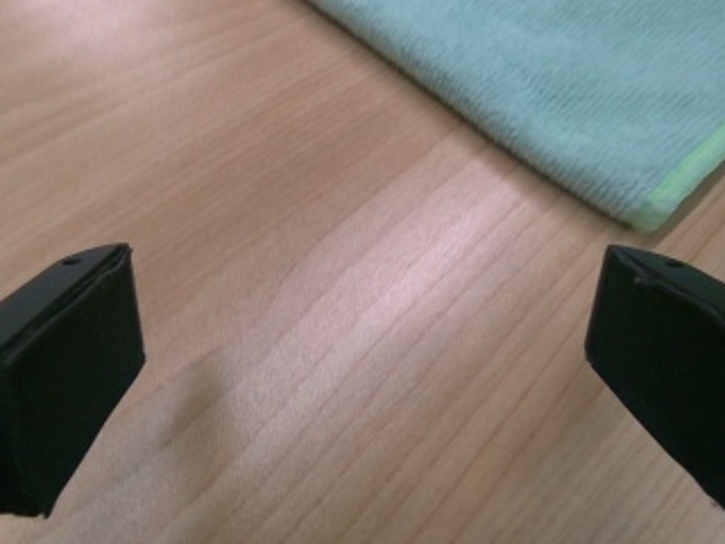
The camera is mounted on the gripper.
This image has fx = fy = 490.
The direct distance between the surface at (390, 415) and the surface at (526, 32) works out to 5 in.
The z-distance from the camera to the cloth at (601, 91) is 6 in.
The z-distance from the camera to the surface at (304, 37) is 7 in.
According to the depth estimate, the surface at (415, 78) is 6 in from the camera.
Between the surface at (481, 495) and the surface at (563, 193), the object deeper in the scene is the surface at (563, 193).
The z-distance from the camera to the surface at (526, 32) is 7 in.
